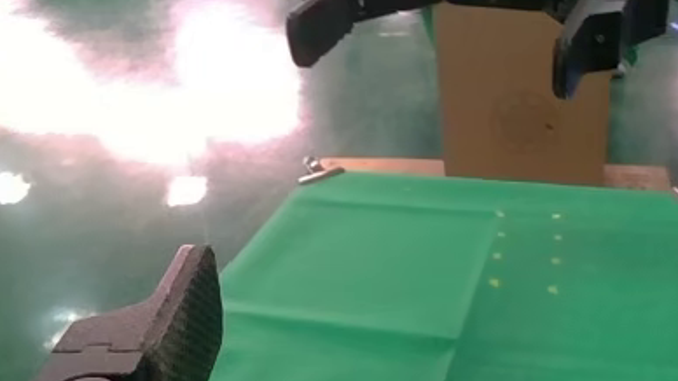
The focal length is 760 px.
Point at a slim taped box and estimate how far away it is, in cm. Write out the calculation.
Location: (523, 135)
Edges: (439, 89), (608, 101)
Apparent size = sqrt((608 - 439)**2 + (101 - 89)**2) = 169 px
Actual size ~ 42.8 cm
Distance = focal length * actual size / apparent size = 760 * 42.8 / 169 = 192.5 cm
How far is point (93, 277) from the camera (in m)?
2.352
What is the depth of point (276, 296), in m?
0.924
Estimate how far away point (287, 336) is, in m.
0.861
